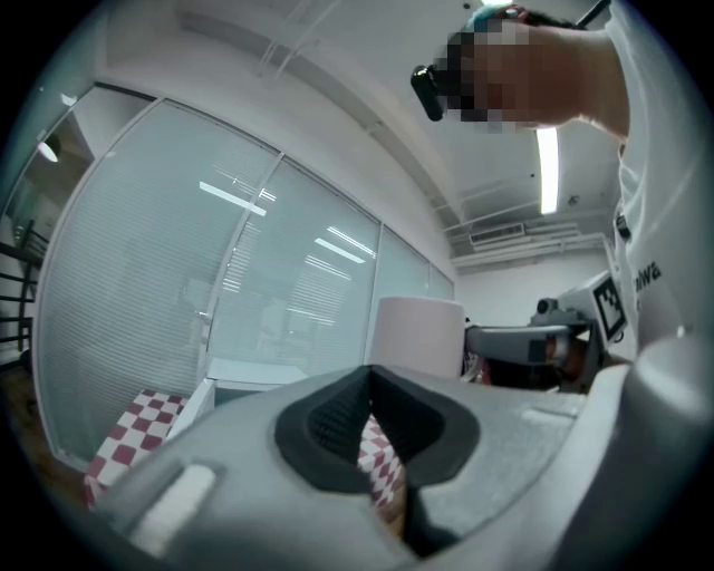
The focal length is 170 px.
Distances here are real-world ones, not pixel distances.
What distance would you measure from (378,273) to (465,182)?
232.4 cm

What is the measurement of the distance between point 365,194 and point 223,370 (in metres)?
1.92

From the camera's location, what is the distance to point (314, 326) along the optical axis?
47.12 inches

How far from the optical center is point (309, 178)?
51.64 inches

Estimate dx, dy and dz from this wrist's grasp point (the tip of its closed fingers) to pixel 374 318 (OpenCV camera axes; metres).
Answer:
(0.140, 0.288, 1.526)

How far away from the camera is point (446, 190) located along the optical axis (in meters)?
2.37

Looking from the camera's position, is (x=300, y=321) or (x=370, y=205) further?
(x=370, y=205)

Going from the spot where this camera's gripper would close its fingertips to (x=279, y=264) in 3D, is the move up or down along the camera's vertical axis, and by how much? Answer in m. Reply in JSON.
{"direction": "up", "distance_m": 0.183}

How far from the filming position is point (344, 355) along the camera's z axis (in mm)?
1342

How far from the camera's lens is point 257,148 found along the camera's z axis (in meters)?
0.97

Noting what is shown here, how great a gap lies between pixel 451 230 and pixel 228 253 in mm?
3917

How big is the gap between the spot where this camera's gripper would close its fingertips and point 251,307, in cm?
105.6

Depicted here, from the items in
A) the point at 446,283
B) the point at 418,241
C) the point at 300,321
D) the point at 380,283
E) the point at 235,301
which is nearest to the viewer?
the point at 235,301

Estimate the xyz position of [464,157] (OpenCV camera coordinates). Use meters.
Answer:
(1.574, -1.890, 1.922)

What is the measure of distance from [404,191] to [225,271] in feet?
8.09

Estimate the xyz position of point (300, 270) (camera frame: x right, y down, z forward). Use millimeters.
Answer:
(-426, -98, 1184)

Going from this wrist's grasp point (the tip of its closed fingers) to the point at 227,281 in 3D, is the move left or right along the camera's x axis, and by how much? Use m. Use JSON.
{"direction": "left", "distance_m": 0.785}

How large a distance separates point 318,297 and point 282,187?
900mm

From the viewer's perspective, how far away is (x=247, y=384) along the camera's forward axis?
583 mm

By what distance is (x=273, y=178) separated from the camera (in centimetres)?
108.2

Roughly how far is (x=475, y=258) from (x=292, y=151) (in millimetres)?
3531

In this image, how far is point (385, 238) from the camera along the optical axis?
1.89m

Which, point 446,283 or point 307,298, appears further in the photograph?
point 446,283

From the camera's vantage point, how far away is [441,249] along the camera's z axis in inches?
118.49

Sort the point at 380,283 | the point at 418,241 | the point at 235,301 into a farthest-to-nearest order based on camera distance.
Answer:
the point at 418,241, the point at 380,283, the point at 235,301

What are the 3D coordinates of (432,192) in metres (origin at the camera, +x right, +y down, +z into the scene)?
(1.343, -1.689, 2.737)

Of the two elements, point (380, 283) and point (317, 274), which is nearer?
point (317, 274)
